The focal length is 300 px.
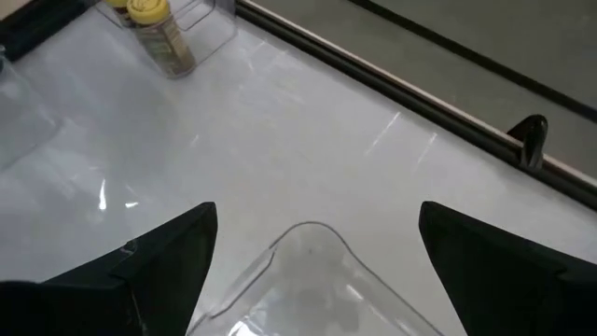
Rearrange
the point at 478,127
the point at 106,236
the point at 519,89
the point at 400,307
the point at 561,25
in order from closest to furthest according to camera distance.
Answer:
the point at 400,307 → the point at 106,236 → the point at 478,127 → the point at 519,89 → the point at 561,25

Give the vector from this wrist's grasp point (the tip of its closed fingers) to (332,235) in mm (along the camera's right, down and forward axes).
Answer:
(32, 62, 252)

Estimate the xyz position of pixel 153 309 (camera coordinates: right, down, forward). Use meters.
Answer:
(-0.032, 0.032, 0.067)

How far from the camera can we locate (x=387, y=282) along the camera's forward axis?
0.338 meters

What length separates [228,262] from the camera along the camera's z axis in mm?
353

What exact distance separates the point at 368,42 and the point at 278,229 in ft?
4.765

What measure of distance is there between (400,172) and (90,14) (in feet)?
1.940

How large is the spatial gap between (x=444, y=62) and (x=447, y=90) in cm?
17.1

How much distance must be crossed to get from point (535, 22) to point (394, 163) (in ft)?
5.835

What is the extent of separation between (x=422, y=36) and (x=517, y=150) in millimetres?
1401

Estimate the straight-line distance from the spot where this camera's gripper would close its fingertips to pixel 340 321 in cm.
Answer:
26.3

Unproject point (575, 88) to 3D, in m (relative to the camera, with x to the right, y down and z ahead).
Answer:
(1.289, -0.368, 1.388)

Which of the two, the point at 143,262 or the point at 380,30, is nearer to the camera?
the point at 143,262

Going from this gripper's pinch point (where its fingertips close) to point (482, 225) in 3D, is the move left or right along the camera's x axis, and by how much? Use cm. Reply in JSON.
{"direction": "right", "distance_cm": 4.1}

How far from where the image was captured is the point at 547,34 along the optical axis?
152.4cm

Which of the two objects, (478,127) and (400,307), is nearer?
(400,307)

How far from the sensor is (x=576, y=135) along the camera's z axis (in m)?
1.294

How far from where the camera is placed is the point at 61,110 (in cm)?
45.0

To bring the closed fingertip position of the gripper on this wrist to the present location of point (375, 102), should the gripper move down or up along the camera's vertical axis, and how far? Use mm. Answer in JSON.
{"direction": "up", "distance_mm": 113}

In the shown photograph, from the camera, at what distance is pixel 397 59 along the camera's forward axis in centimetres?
151.1

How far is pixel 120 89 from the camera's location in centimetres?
46.2

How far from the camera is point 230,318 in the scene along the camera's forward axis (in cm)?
32.9

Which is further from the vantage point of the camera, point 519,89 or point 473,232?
point 519,89

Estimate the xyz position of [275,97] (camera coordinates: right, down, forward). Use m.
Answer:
(-0.032, -0.103, 0.444)

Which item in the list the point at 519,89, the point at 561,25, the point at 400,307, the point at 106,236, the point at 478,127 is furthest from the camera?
the point at 561,25

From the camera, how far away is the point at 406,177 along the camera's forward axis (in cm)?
38.7

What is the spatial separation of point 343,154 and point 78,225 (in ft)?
1.149
